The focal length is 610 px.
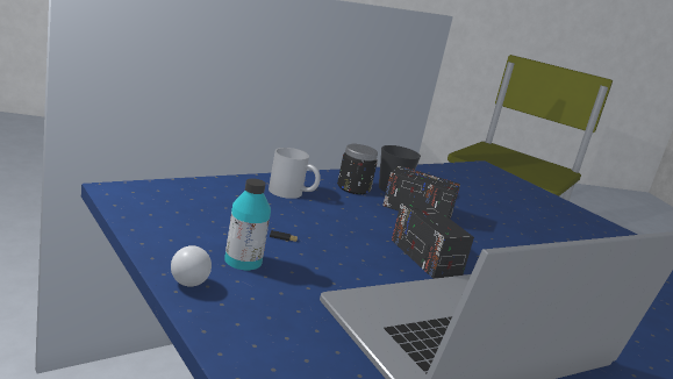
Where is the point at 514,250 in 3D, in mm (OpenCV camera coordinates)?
(180, 61, 628)

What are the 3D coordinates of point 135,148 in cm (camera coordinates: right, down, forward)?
(-47.8, -9.8, 142.6)

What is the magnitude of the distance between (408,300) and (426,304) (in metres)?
0.027

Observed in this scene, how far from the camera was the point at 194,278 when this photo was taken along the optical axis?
0.838m

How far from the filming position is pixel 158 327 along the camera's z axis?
168.0 cm

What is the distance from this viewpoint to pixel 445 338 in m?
0.664

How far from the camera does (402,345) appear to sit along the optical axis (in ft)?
2.669

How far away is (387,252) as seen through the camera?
1.092 m

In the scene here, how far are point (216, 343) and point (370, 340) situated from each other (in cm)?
20.0

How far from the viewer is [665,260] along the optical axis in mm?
798

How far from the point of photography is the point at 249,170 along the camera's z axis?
164.3cm

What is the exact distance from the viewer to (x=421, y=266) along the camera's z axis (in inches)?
41.80

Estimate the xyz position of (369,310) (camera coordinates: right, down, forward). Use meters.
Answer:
(0.046, 0.173, 0.878)

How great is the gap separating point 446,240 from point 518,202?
0.546 meters

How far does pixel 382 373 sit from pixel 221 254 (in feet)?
1.111

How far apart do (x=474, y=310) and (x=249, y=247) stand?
0.389m

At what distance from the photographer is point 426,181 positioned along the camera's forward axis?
125.3 cm
